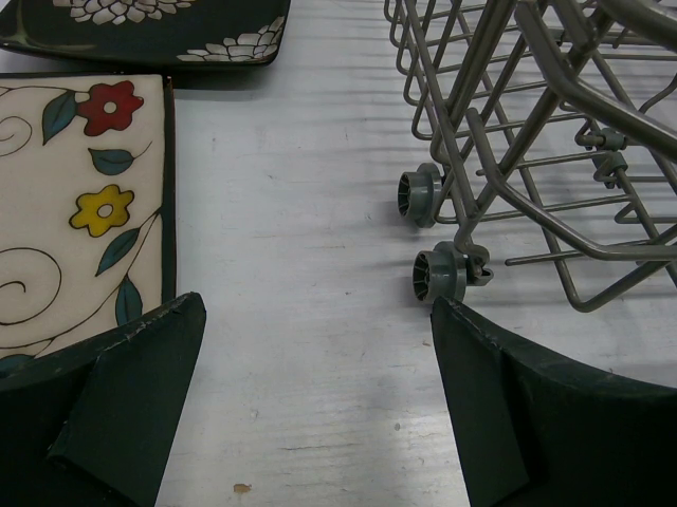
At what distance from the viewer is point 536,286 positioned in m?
0.230

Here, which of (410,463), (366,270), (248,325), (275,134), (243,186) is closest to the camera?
(410,463)

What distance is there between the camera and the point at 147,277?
20.1cm

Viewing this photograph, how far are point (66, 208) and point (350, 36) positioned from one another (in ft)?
0.828

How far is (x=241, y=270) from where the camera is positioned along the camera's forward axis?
221 millimetres

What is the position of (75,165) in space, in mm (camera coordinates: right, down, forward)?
(-147, -53, 237)

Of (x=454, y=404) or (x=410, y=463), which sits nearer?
(x=454, y=404)

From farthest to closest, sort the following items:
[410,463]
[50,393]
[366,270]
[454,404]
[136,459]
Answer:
1. [366,270]
2. [410,463]
3. [454,404]
4. [136,459]
5. [50,393]

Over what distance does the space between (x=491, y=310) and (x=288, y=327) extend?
0.353ft

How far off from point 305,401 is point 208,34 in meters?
0.278

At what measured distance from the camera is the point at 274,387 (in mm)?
191

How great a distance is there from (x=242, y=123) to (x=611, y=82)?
212 millimetres

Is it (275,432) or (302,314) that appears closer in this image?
(275,432)

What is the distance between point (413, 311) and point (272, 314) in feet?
0.238

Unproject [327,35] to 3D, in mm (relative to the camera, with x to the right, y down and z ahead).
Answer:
(-3, -182, 339)

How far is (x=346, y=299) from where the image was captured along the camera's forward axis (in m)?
0.217

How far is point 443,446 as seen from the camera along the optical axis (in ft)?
0.602

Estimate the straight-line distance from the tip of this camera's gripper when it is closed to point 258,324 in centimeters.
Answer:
6.7

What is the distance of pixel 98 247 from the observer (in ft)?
0.687

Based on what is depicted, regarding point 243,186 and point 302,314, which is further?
point 243,186

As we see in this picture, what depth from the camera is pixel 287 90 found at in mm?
299

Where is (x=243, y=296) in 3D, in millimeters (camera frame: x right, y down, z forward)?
(-44, 20, 213)

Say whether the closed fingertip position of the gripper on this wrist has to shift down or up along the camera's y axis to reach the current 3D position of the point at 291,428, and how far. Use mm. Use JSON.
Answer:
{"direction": "down", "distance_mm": 59}

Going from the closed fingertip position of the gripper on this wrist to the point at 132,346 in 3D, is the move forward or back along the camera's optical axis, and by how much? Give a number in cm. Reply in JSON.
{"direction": "back", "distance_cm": 5.1}

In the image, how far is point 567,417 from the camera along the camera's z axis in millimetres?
63

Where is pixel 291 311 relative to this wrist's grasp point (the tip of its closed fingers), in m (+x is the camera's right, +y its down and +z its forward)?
(-0.015, 0.011, 0.062)

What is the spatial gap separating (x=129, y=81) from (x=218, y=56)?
6.5 centimetres
